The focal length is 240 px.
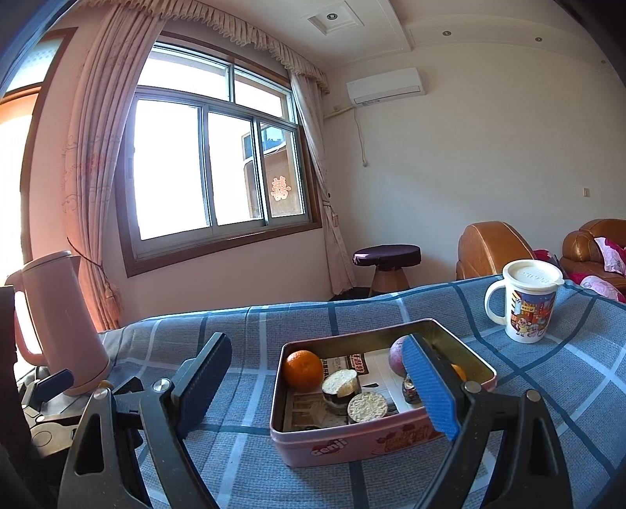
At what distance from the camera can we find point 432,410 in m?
0.074

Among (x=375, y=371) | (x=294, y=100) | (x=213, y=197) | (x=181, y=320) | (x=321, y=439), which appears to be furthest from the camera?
(x=294, y=100)

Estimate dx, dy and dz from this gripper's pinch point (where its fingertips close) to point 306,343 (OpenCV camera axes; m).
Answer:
(-0.013, 0.054, 0.157)

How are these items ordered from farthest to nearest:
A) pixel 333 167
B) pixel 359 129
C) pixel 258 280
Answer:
1. pixel 333 167
2. pixel 359 129
3. pixel 258 280

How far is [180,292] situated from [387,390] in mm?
1209

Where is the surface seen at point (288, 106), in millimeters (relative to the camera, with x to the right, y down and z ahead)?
(-284, -1718, 2104)

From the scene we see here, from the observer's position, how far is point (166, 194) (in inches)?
44.69

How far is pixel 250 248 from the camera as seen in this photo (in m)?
1.595

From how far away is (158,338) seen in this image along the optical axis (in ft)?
1.100

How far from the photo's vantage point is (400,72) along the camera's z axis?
1.700 m

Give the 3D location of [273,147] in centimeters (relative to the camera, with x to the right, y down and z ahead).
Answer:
(-37.6, -110.4, 194.5)

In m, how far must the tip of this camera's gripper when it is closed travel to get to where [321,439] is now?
0.088

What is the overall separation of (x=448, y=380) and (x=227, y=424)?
0.748 feet

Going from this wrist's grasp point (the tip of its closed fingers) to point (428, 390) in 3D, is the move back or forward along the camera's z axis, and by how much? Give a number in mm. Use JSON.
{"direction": "back", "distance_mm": 48}

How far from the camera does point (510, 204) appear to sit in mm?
1682

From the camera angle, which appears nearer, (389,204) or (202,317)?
(202,317)

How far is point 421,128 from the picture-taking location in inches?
75.63

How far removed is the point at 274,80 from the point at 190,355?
7.828ft

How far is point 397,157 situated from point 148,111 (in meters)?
2.190

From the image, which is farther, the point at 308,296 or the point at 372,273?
the point at 372,273

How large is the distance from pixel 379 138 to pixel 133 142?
2.196 meters

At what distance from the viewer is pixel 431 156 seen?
196.8 cm

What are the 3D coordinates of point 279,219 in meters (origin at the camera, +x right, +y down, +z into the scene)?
(-0.296, -0.415, 1.962)

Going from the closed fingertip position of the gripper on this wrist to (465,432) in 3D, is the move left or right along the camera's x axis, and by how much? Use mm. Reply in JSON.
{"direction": "right", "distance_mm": 43}

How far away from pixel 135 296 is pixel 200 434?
1.034 meters

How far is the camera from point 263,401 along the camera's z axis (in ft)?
0.791

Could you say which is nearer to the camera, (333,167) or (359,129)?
(359,129)
